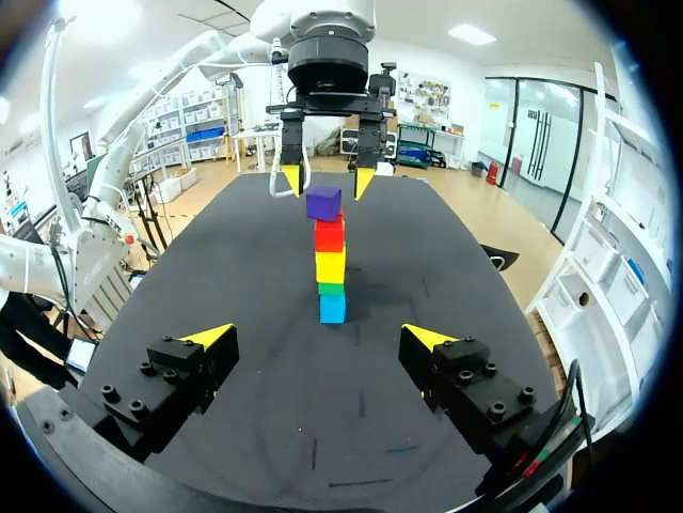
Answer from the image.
The z-distance from the camera to the surface at (391, 376) is 21 centimeters.
Measured from the camera, the surface at (502, 183) is 327 centimeters away.
The distance from the camera to the surface at (430, 67) is 305 centimeters.
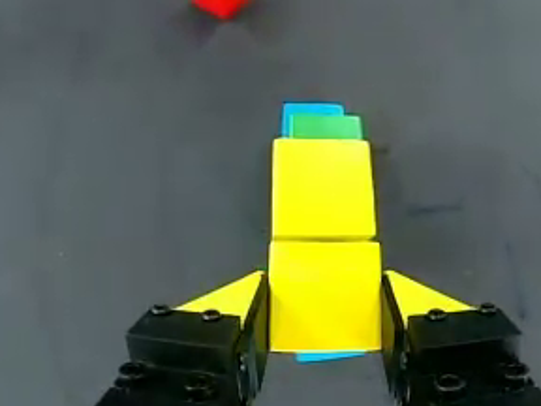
The z-distance from the camera to the surface at (468, 388) is 6 centimeters.
Measured from the camera, the surface at (354, 108) is 22 centimeters away.
The distance from the camera to the surface at (126, 326) is 19 centimeters.
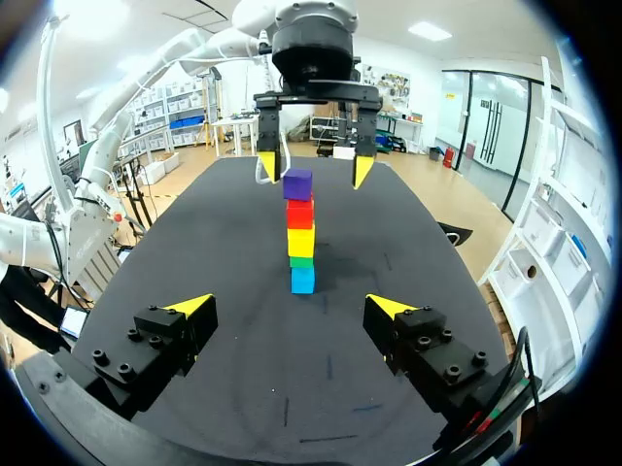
The z-distance from the camera to the surface at (276, 281) is 29 centimeters.
Measured from the camera, the surface at (245, 358) is 19 centimeters away.
The distance from the camera to the surface at (334, 355) is 20 centimeters.
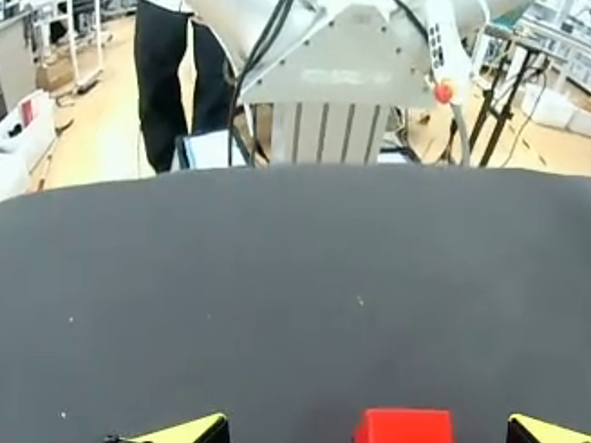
The z-distance from the camera to the surface at (295, 290) is 19 centimeters.
Measured from the camera, the surface at (501, 266) is 20 centimeters away.
The distance from the camera to the surface at (356, 290) is 19 centimeters.
